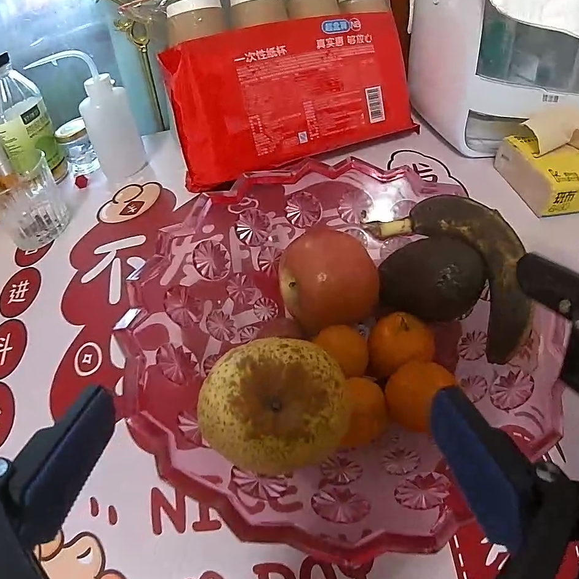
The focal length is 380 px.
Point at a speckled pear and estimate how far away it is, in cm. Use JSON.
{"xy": [273, 405], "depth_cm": 15.1}
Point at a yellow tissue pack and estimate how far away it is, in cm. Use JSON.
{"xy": [555, 169], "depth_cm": 30.8}
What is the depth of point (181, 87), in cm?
31.5
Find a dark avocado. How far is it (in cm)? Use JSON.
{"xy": [433, 278], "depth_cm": 22.0}
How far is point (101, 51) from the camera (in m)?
0.42
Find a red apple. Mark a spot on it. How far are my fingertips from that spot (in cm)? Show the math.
Where the fingertips would meet: pixel (267, 381), depth: about 13.1 cm
Red apple: pixel (328, 278), depth: about 23.5 cm
Forward = object depth - fingertip depth = 23.5 - 13.1 = 10.4 cm
Right of the fingertips: about 3.8 cm
Down from the fingertips: about -3.7 cm
Straight-line distance = sqrt(forward^2 + right^2 + down^2) = sqrt(10.4^2 + 3.8^2 + (-3.7)^2) = 11.7 cm
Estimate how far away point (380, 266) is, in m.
0.26
